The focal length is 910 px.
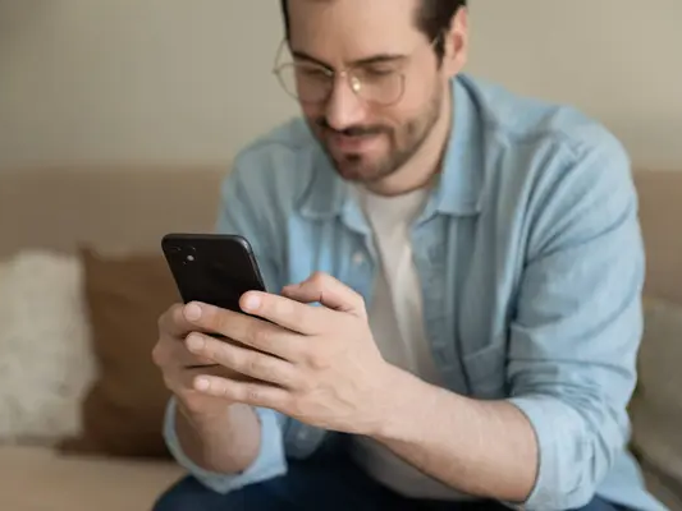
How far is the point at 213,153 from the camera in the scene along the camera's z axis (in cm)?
195

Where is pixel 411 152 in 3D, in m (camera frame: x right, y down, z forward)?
(0.09, -0.13, 1.11)

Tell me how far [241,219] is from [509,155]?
14.4 inches

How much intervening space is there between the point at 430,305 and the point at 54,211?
0.99 meters

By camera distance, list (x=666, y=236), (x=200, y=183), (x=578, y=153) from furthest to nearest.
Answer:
(x=200, y=183)
(x=666, y=236)
(x=578, y=153)

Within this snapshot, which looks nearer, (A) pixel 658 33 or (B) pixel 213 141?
(A) pixel 658 33

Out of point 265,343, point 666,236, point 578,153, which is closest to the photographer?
point 265,343

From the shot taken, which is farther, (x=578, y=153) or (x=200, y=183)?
(x=200, y=183)

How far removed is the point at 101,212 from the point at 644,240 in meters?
1.00

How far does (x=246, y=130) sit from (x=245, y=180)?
695 millimetres

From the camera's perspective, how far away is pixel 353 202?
1.15m

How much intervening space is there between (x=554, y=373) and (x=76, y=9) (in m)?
1.43

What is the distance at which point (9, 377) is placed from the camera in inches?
63.2

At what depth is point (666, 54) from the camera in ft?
5.24

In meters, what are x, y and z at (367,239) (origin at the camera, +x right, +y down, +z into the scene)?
(0.03, -0.02, 1.14)

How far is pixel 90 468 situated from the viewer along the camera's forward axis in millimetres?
1516

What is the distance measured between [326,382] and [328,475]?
0.38 m

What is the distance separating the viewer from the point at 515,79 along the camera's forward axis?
170 centimetres

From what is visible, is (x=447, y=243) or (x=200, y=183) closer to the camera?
(x=447, y=243)

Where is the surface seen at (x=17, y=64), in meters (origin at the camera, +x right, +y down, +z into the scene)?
(-0.73, -0.43, 2.06)

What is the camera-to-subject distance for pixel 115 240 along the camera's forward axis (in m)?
1.75

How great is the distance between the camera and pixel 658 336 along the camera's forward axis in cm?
130

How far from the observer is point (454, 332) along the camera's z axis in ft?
3.62
